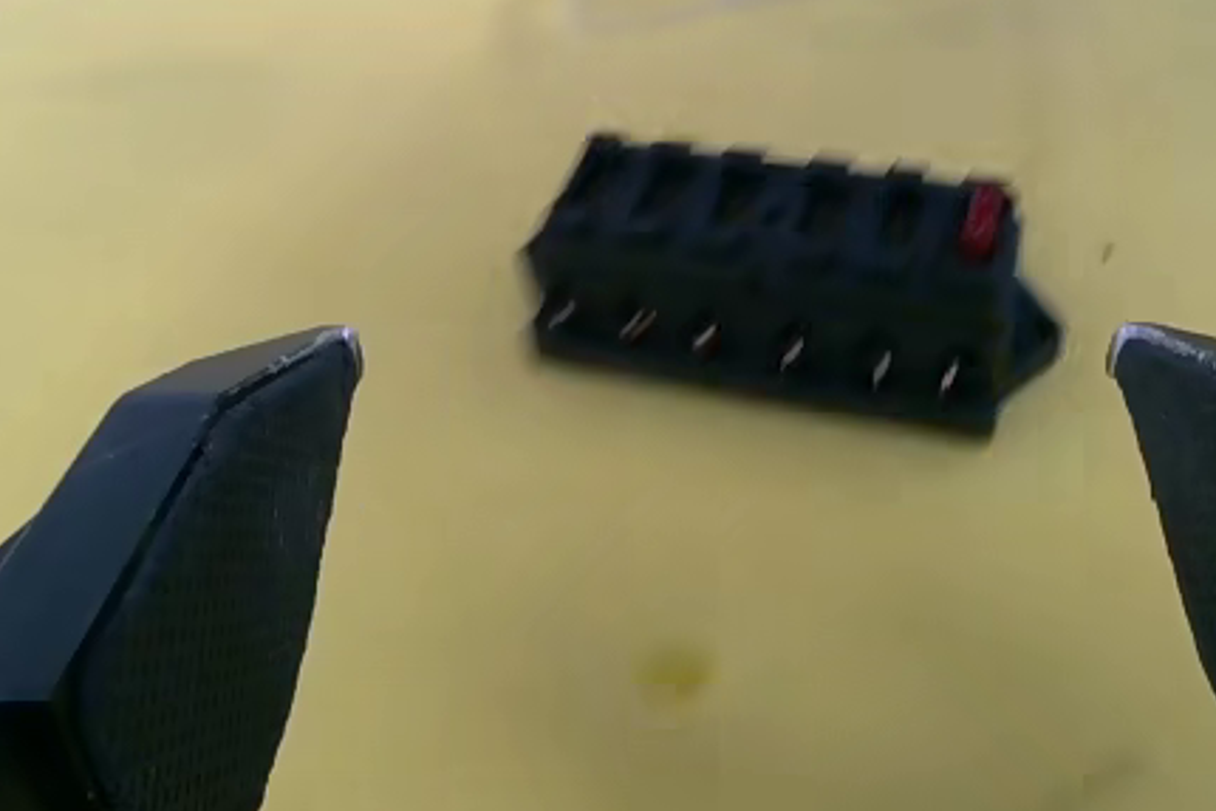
How wide is the fuse box, so I know how far to open the claw?
4.9 cm
How long is the fuse box physically?
10.3 cm
how far away is the fuse box from the camera in this shot
20.4 cm
